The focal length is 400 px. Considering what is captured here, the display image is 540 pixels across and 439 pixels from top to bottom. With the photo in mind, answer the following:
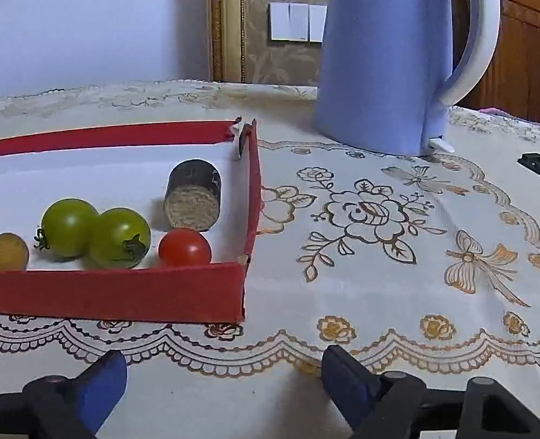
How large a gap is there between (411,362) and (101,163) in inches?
11.04

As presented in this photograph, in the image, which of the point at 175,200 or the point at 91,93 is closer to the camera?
the point at 175,200

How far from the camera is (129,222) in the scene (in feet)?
0.643

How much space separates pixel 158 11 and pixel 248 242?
0.869 metres

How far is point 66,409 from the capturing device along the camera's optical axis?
0.069 metres

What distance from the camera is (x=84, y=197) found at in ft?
0.903

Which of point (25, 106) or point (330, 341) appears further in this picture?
point (25, 106)

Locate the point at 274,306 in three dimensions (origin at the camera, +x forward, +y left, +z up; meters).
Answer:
(0.193, -0.002, -0.042)

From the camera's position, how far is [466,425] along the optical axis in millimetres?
67

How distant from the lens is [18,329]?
164 millimetres

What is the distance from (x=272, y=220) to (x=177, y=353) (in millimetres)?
120

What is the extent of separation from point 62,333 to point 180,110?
0.369m

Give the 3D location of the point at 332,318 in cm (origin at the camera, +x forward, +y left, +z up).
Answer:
(18.7, -3.0, -4.6)

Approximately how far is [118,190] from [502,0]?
1.077 meters

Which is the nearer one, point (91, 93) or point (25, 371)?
point (25, 371)

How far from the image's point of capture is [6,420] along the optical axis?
0.231 ft

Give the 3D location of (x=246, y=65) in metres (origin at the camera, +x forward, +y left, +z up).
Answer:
(0.862, 0.046, 0.346)

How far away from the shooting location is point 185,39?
2.914 ft

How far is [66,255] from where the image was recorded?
8.11 inches

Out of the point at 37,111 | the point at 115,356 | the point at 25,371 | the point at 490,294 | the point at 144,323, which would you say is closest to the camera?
the point at 115,356

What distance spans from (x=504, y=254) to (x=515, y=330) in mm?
76

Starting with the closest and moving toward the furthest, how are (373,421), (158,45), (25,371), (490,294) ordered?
(373,421) < (25,371) < (490,294) < (158,45)

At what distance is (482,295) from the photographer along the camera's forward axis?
204mm
